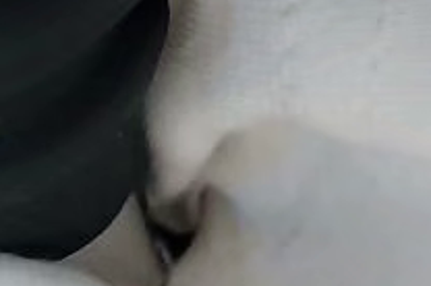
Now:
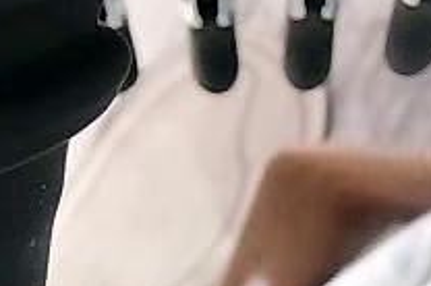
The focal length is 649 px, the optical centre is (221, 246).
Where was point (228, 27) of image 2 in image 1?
moved
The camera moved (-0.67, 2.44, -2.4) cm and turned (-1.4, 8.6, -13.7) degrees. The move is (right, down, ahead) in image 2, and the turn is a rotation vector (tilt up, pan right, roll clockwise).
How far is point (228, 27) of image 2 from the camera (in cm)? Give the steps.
Same point in image 1: it moved, so can't triangulate
Depth ≈ 15.4 cm
